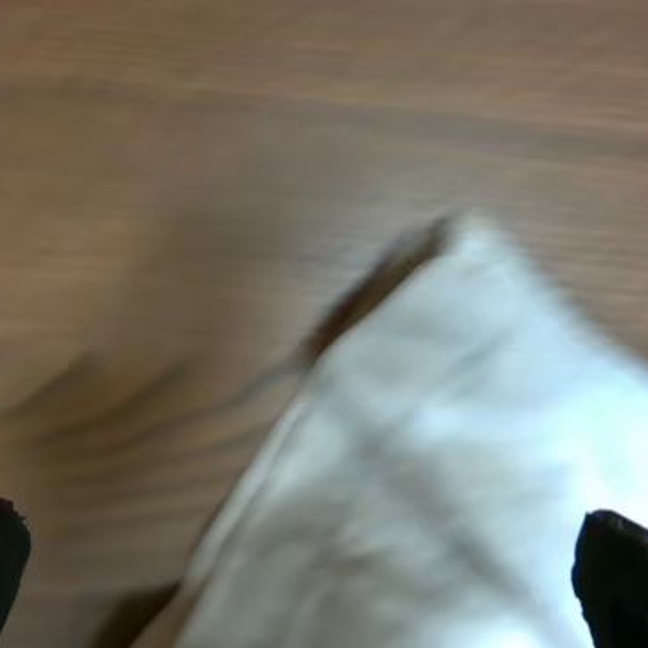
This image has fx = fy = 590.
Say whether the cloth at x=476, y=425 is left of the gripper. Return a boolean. false
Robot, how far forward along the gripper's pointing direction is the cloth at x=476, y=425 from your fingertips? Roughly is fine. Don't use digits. nine centimetres
